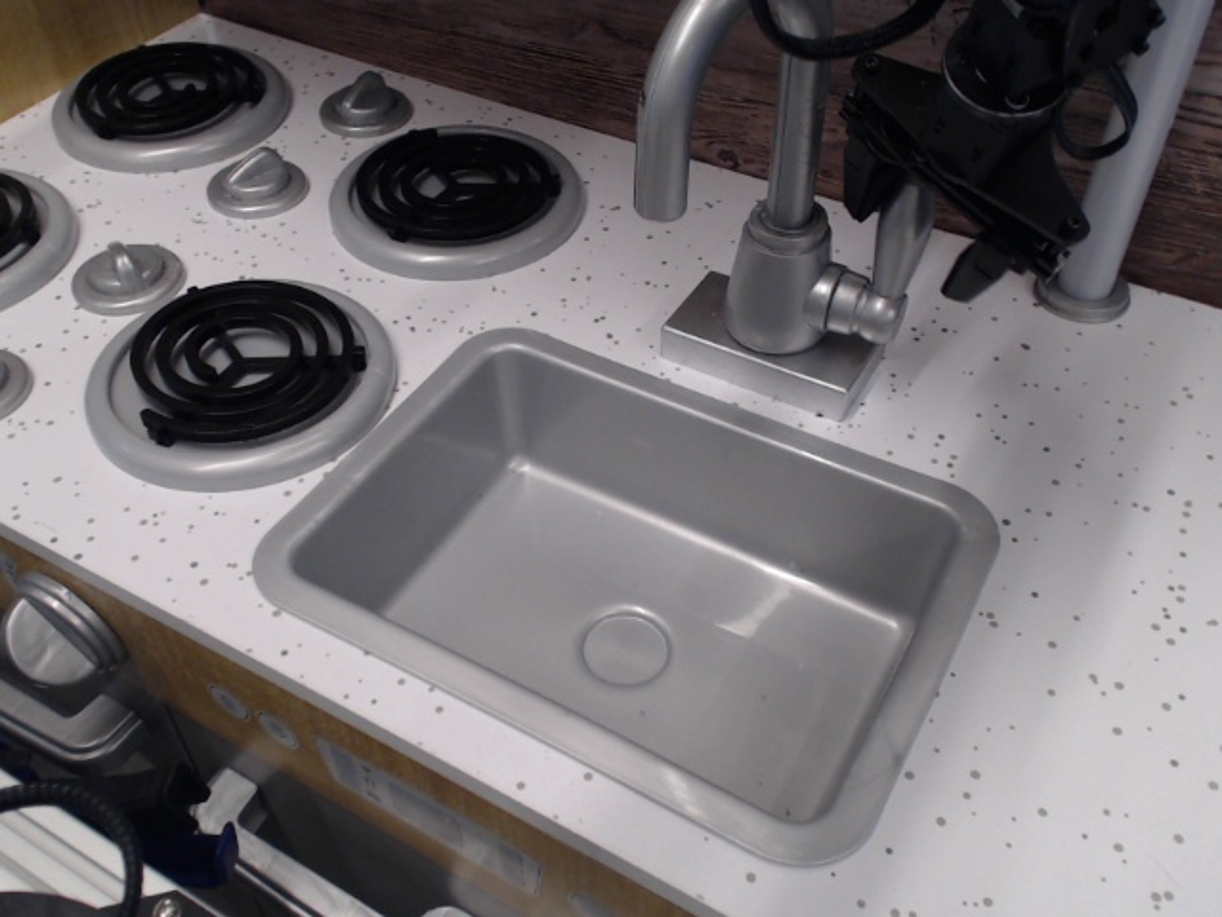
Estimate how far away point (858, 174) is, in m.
0.446
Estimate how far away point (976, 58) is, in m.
0.360
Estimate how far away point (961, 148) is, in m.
0.393
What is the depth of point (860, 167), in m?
0.441
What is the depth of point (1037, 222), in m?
0.396
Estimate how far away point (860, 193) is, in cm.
45.5
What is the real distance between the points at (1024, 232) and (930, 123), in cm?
5.2
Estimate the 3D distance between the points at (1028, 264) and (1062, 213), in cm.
2.7
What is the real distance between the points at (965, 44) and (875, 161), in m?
0.072
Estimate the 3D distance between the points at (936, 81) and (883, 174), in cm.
4.5
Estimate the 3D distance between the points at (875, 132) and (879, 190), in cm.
4.1
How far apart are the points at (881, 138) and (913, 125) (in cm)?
2.0
